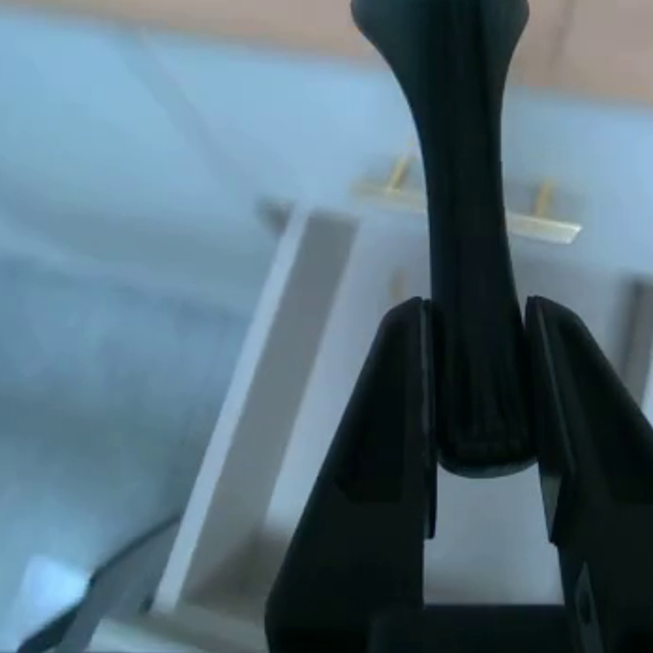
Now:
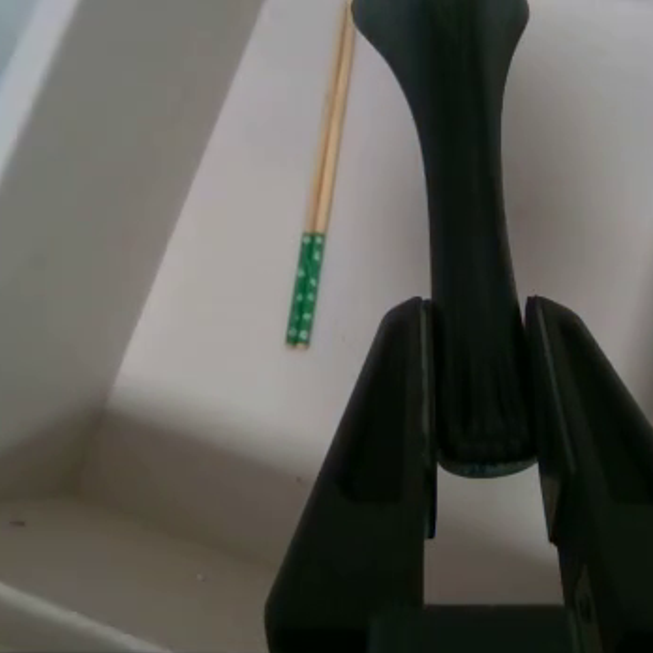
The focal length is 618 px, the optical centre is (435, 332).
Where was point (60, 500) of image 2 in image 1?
[244, 589]
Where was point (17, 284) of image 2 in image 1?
[239, 469]
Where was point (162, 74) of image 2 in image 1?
[301, 336]
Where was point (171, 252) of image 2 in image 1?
[299, 430]
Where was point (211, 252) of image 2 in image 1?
[323, 429]
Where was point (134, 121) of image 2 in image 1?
[288, 366]
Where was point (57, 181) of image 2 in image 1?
[257, 411]
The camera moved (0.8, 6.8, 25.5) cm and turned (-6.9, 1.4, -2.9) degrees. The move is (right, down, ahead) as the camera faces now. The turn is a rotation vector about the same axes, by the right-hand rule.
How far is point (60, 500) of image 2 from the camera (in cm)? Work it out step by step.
In image 1: (244, 589)
Lens distortion: small
Without the rotation = (244, 589) rotated by (6.9, -1.4, 2.9) degrees = (225, 497)
Shift in x = 225 − 60 = 165 px
Pixels from centre = 225 − 435 = -210 px
Depth = (focal length × move right − pixels from centre × move ahead) ÷ shift = (618 × 0.8 − (-210) × 25.5) ÷ 165 = (494.4 − (-5355)) ÷ 165 = 5849.4 ÷ 165 = 35.5 cm
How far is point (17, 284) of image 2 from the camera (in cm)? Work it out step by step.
In image 1: (239, 469)
Lens distortion: small
Without the rotation = (239, 469) rotated by (6.9, -1.4, 2.9) degrees = (221, 383)
Shift in x = 221 − 17 = 204 px
Pixels from centre = 221 − 435 = -214 px
Depth = (focal length × move right − pixels from centre × move ahead) ÷ shift = (618 × 0.8 − (-214) × 25.5) ÷ 204 = (494.4 − (-5457)) ÷ 204 = 5951.4 ÷ 204 = 29.2 cm
